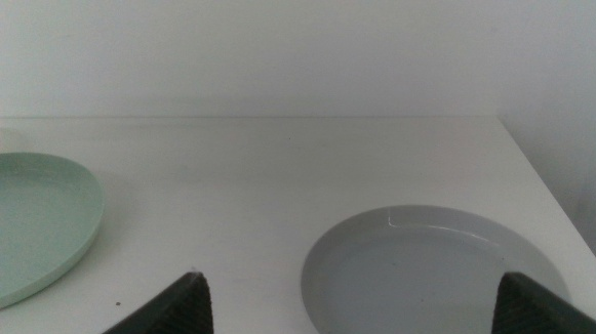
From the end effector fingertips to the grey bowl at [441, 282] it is 9.8 inches.
